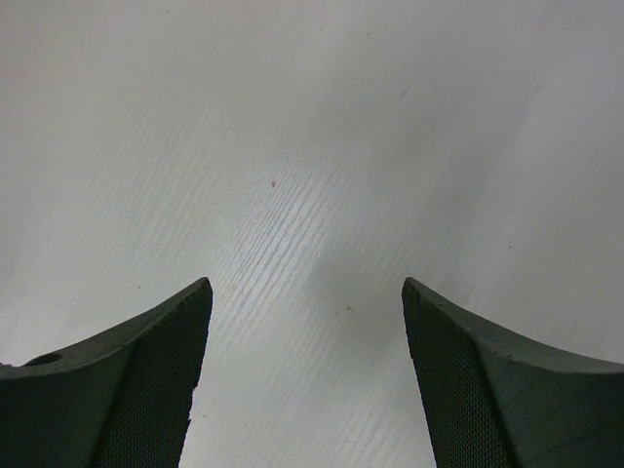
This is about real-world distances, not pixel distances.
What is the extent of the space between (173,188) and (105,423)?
0.18 meters

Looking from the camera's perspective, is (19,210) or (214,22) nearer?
(214,22)

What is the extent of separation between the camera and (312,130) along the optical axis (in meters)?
0.22

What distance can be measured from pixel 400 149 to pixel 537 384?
16.1 cm

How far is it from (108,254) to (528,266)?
0.25 m

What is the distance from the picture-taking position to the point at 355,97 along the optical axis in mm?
211

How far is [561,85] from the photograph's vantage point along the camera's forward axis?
7.39 inches

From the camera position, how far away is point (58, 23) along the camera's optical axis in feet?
0.85

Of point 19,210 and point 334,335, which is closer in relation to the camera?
point 334,335

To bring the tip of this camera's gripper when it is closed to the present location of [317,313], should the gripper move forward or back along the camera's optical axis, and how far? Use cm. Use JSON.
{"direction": "forward", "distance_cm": 6.6}

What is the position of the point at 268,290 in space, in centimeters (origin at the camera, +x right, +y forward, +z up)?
(-2.4, 22.2, -3.2)

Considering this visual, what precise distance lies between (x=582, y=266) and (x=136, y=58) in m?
0.28

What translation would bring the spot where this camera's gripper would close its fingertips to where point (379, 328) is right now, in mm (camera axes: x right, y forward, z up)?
(40, 58, -30)

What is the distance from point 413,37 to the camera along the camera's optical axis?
204mm

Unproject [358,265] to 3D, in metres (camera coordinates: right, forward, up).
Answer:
(0.026, 0.210, -0.017)

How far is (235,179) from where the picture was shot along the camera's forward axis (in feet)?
0.74

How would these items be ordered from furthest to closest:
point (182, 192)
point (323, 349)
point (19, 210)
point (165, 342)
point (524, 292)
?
point (19, 210) → point (182, 192) → point (323, 349) → point (524, 292) → point (165, 342)

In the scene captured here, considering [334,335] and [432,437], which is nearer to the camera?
[432,437]

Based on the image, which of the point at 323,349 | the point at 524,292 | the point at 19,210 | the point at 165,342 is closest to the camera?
the point at 165,342

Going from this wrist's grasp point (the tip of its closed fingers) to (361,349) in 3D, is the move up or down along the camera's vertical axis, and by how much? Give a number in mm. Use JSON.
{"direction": "down", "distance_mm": 42}

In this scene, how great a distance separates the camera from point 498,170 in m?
0.19

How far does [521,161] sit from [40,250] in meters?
0.30

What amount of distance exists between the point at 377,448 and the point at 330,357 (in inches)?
2.16

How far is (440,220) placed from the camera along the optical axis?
200 millimetres

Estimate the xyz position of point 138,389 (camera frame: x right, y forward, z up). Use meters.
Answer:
(-0.039, 0.086, -0.035)

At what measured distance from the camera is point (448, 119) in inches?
7.87

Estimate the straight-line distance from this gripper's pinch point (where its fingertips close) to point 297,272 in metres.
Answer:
0.07
